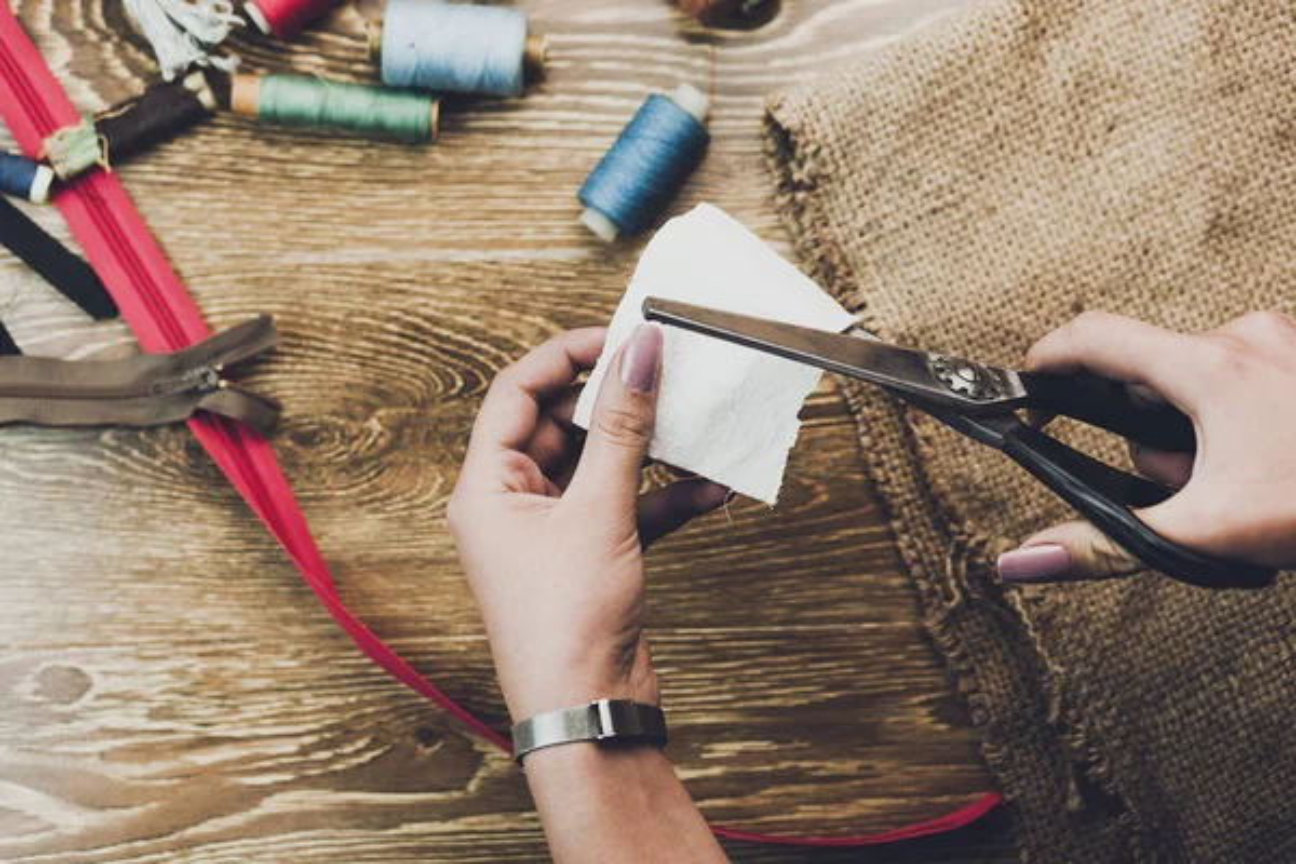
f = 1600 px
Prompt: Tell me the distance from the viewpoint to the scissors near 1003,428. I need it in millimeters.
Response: Around 471 mm.

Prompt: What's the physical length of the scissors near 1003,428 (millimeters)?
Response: Around 199 mm.

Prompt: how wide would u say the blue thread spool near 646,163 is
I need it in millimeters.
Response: Around 28 mm.

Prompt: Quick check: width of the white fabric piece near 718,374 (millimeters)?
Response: Around 80 mm.

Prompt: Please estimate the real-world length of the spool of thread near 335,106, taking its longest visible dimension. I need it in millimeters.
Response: Around 74 mm.

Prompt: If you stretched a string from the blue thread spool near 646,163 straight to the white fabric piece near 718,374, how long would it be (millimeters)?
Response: Around 112 mm.

